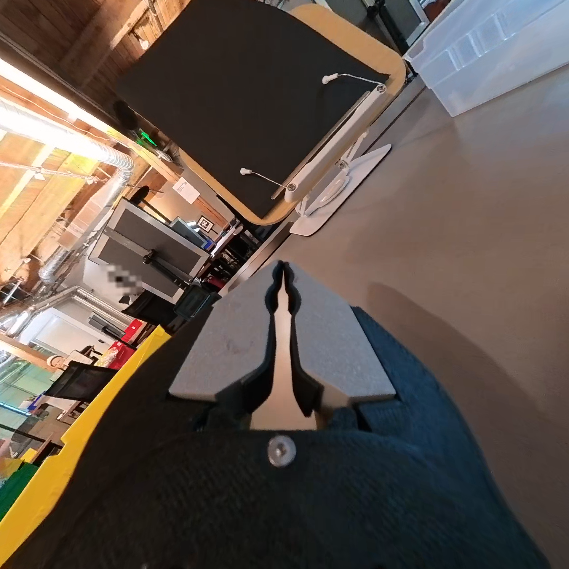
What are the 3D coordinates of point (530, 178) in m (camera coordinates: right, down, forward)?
(0.176, -0.076, 0.170)

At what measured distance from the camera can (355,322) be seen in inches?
3.45

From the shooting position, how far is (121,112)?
12.409ft

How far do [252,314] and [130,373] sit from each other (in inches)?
13.64

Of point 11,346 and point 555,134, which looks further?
point 11,346

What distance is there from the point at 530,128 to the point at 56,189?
6057mm

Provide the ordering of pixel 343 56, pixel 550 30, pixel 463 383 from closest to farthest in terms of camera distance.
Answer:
pixel 463 383, pixel 550 30, pixel 343 56

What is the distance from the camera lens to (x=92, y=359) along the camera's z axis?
3.70 metres

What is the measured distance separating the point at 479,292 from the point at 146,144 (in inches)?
247.14

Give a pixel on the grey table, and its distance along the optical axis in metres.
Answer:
(461, 246), 0.176 metres

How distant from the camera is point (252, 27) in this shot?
1.372 feet

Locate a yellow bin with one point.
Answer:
(77,446)

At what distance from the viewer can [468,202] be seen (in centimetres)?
20.1

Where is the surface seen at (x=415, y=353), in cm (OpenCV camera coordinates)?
(8.2, 4.3, 14.9)

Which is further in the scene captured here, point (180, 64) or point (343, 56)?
point (180, 64)

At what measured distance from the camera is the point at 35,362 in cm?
498.1

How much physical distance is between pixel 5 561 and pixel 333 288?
15.76 inches

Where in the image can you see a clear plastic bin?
(492, 52)

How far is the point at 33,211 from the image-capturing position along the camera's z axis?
4259mm

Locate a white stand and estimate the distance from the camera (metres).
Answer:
[338,191], 0.470 metres

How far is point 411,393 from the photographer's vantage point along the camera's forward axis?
65mm

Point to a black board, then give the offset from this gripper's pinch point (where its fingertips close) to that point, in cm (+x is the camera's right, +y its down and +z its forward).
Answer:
(246, 92), offset (-6.4, -30.7, 24.9)
